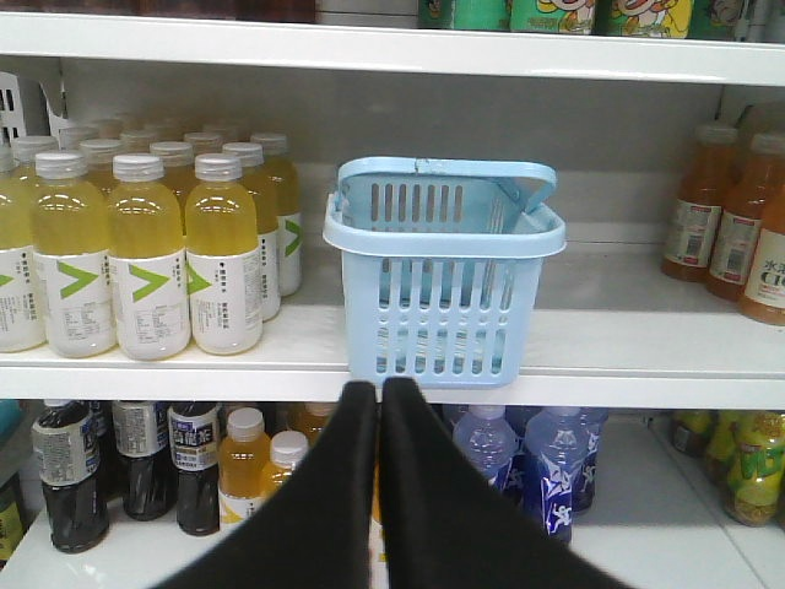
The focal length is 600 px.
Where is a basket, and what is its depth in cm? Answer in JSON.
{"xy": [429, 319], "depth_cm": 49.9}
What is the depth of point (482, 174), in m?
0.464
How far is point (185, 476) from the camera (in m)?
0.723
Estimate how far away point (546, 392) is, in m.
0.573
